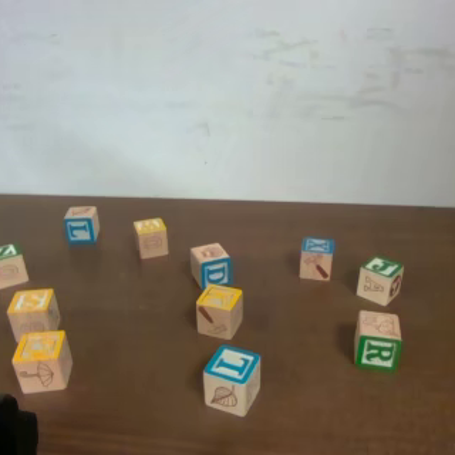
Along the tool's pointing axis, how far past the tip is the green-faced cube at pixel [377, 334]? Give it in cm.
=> 21.4 cm.
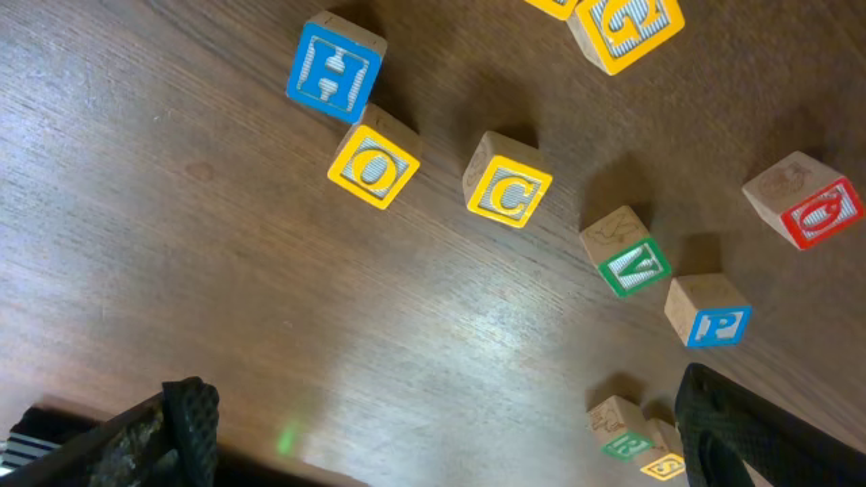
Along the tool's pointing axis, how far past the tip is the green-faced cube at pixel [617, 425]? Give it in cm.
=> 15.8 cm.
